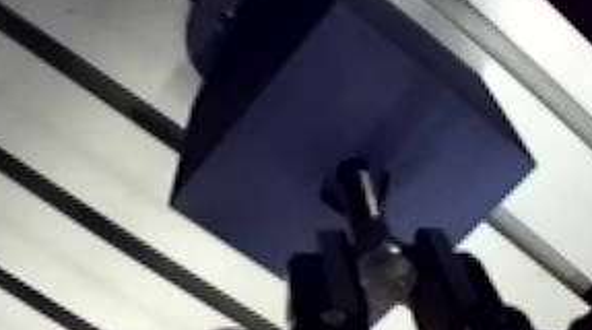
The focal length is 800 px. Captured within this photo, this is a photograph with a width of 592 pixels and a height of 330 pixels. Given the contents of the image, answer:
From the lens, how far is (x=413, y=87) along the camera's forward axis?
20.6 centimetres

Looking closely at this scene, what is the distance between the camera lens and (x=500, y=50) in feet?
0.920

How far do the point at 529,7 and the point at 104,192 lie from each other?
17.2cm

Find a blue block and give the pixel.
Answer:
[341,97]

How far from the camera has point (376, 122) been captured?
20.9 centimetres

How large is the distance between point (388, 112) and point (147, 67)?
0.340 feet

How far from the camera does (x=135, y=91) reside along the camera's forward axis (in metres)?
0.278

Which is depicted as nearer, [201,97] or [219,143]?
[219,143]

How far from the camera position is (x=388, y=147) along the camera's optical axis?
213 mm

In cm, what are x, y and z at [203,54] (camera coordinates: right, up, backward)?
(-3.1, 3.7, -26.2)

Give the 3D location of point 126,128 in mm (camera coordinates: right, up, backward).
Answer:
(-62, 13, -285)

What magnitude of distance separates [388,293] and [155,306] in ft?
0.562

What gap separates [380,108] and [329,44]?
0.022m

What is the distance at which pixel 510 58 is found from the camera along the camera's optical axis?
28.3 centimetres

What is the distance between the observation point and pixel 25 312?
323 mm

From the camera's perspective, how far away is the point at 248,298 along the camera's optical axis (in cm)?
32.2

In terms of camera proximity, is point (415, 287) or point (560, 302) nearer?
point (415, 287)

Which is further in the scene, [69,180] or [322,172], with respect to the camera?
[69,180]
